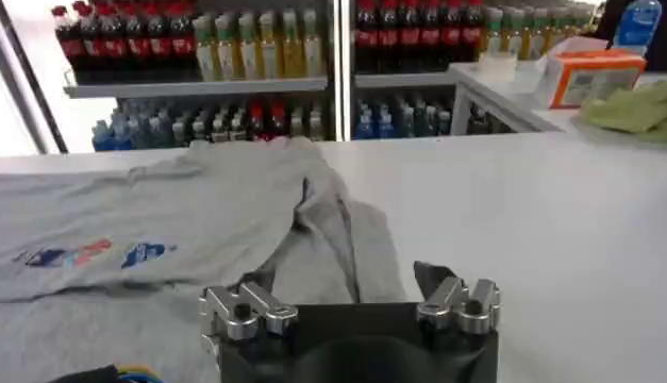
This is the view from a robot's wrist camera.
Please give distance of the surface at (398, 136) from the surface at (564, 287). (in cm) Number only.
108
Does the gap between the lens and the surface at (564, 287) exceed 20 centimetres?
yes
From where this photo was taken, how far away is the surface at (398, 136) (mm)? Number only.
1325
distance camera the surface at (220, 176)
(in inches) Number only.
18
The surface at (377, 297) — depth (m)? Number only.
0.28
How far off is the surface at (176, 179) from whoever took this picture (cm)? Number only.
45
